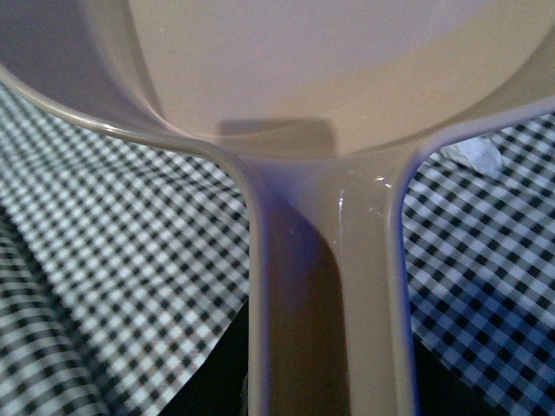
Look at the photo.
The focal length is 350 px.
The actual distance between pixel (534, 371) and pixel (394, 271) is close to 32.5 centimeters.
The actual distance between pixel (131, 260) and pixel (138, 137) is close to 37.8 centimeters.
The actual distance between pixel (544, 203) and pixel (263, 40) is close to 35.3 centimeters.
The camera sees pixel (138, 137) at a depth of 8.4 centimeters.
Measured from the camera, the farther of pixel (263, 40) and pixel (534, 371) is pixel (534, 371).
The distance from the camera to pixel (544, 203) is 35.6 centimeters.
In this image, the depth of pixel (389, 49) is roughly 14.8 centimeters.
